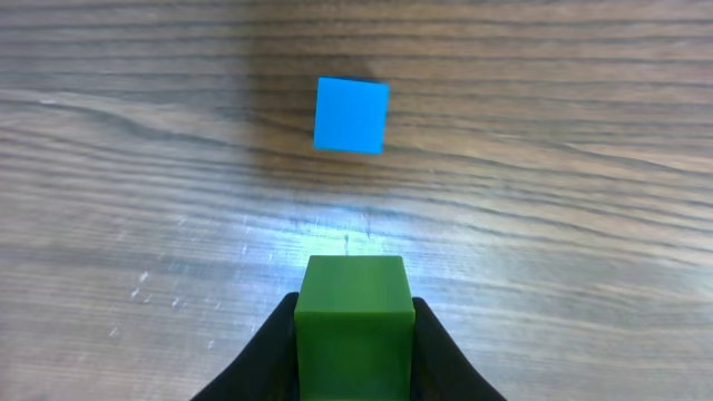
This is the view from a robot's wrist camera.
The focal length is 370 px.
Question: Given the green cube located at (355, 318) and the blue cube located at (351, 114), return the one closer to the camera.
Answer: the green cube

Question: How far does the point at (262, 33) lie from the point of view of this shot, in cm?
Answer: 15.5 cm

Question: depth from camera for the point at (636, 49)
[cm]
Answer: 15.9 cm

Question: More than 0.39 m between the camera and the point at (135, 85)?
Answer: nope

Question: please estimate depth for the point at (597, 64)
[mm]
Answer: 161 mm

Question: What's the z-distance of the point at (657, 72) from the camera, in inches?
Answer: 6.4 in

